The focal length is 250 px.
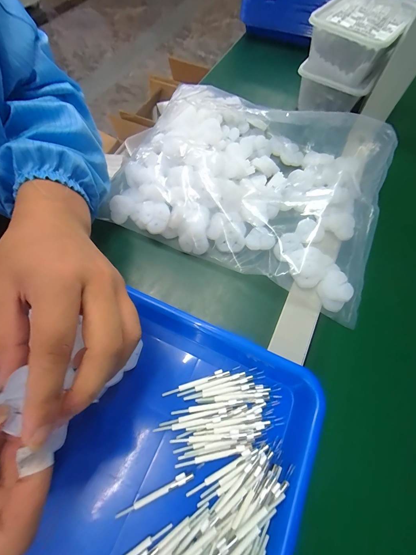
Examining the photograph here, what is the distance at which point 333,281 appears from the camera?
294 mm

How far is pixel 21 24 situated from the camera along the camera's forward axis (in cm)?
22.3

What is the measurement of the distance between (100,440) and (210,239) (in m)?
0.241

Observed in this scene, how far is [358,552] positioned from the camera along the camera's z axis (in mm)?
578

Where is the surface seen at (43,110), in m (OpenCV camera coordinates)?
(-0.159, -0.162, 0.236)

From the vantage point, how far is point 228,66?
59.5 centimetres

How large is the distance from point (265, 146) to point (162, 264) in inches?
9.44

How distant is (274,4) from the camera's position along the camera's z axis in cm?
45.1

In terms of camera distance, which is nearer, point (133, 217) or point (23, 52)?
point (23, 52)

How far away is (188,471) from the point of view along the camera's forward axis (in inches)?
8.62

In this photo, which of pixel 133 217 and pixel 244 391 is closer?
pixel 244 391

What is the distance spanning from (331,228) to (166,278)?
9.14 inches

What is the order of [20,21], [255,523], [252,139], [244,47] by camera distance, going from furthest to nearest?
[244,47] → [252,139] → [20,21] → [255,523]

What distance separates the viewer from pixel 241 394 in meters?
0.241

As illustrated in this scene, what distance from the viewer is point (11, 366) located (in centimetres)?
15.5

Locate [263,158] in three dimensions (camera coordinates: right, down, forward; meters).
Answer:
(0.080, -0.170, 0.353)

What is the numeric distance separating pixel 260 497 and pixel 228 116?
0.473m

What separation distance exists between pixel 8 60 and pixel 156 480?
0.387 m

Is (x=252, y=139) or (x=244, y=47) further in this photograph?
(x=244, y=47)

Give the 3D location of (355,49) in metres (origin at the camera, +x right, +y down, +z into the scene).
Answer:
(0.197, -0.305, 0.329)

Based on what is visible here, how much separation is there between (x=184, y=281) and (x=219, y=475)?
0.679 ft

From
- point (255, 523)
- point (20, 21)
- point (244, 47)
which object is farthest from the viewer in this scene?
point (244, 47)

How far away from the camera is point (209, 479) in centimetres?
21.7
